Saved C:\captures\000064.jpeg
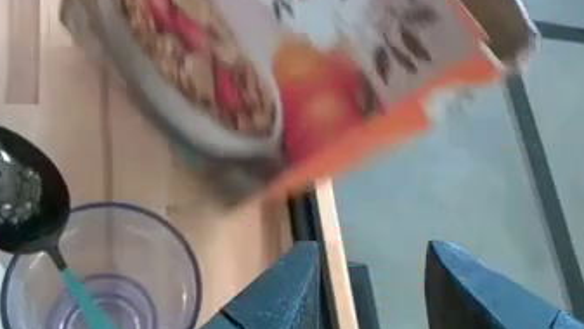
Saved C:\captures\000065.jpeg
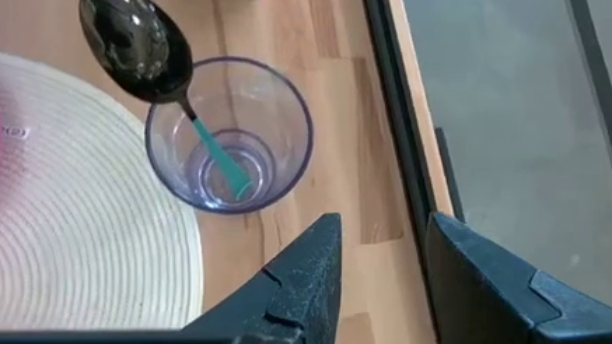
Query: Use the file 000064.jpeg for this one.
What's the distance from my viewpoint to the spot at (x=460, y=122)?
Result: 1.68 m.
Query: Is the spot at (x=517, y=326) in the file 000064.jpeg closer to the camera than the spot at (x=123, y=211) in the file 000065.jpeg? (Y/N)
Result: Y.
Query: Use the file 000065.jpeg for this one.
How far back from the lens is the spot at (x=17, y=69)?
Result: 0.38 m.
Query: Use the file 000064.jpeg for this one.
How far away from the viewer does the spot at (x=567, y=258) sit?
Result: 1.60 m.
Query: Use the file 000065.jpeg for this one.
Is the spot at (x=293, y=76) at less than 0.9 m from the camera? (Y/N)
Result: Y.
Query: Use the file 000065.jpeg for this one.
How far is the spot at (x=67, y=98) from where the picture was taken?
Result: 0.38 m.
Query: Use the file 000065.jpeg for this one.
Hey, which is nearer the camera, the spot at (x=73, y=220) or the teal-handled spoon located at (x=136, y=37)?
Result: The teal-handled spoon located at (x=136, y=37).
